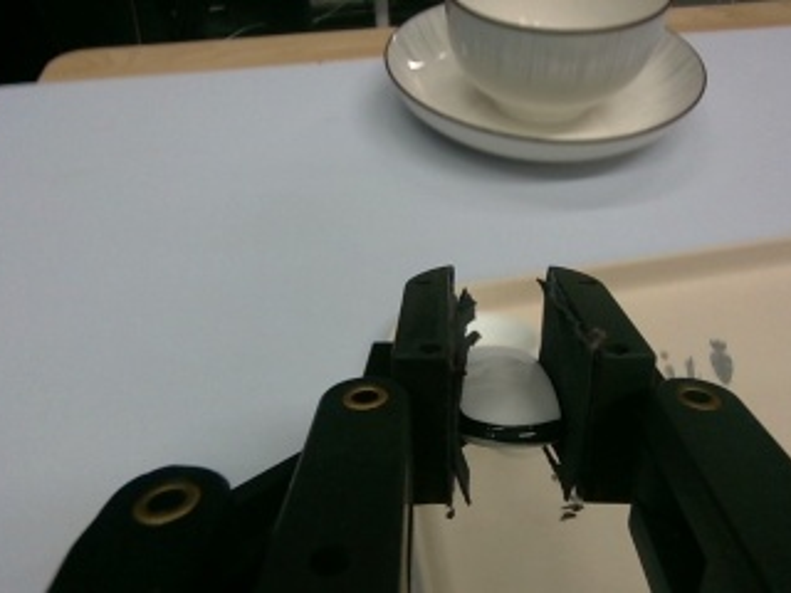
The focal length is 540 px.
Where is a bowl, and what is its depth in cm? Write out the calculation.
Pixel: (557, 58)
Opposite edges: (456, 55), (651, 55)
Size in the image = 651 - 456 = 195 px
Real size ~ 9.5 cm
Depth = focal length * real size / size in the image = 540 * 9.5 / 195 = 26.3 cm
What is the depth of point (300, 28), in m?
1.60
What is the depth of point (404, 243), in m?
0.25
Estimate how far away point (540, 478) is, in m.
0.17
